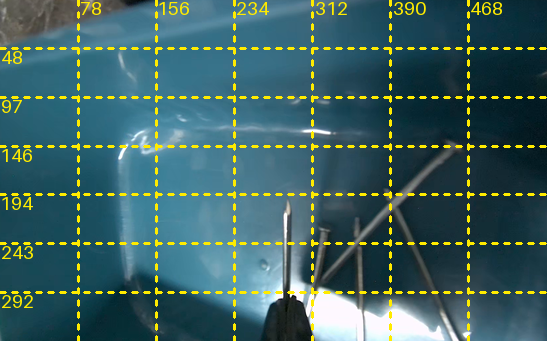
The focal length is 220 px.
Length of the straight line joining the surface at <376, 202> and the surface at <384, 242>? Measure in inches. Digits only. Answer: 0.6
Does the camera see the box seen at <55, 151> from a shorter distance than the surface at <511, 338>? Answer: No.
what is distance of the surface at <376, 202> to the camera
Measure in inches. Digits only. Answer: 3.4
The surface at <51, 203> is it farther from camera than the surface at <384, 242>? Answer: Yes.
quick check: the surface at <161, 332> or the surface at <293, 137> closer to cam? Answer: surface at <293, 137>
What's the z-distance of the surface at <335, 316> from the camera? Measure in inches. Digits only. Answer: 3.9
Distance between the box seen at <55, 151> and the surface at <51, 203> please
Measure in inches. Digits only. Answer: 1.1
